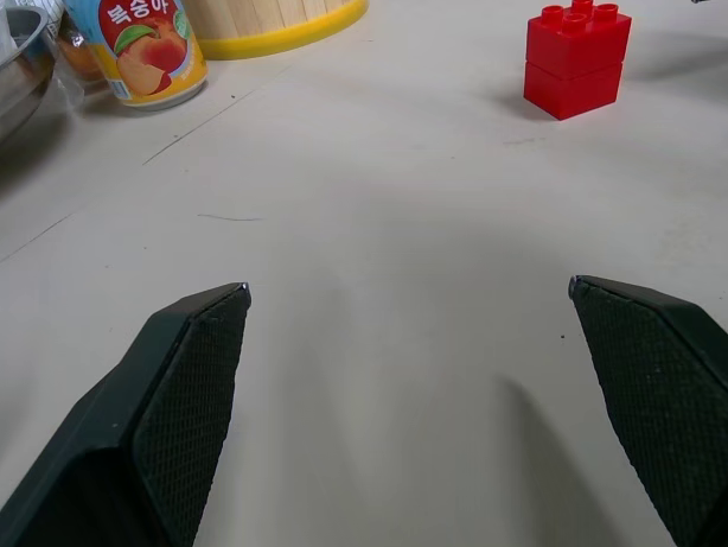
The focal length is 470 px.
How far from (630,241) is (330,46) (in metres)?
0.261

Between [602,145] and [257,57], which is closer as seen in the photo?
[602,145]

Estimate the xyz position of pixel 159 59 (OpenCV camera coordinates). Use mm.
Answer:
(-121, -127, 277)

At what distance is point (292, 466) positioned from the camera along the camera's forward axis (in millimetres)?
115

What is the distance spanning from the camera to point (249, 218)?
0.641ft

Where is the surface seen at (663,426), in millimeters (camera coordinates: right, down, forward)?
(45, 23, 70)

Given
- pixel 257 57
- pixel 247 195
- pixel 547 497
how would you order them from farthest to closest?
pixel 257 57 > pixel 247 195 > pixel 547 497

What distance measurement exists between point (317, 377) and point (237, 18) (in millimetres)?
289

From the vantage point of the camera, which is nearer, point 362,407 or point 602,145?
point 362,407

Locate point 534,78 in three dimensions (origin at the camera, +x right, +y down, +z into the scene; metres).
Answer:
(0.078, -0.090, 0.214)

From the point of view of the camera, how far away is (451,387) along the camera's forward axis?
123mm

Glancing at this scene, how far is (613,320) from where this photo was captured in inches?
3.35

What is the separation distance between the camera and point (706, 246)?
14.2 centimetres

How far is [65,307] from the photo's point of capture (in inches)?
6.90

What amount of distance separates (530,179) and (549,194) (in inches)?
0.45

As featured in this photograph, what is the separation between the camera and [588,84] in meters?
0.198

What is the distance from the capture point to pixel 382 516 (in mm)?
104

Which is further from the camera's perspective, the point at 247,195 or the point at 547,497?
the point at 247,195

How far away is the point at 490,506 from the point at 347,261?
0.091 m

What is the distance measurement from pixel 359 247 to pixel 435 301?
3.9cm

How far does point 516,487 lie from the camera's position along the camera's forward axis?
103mm

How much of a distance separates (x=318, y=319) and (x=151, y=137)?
19.2cm

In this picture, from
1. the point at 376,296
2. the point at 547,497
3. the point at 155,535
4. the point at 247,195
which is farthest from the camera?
the point at 247,195
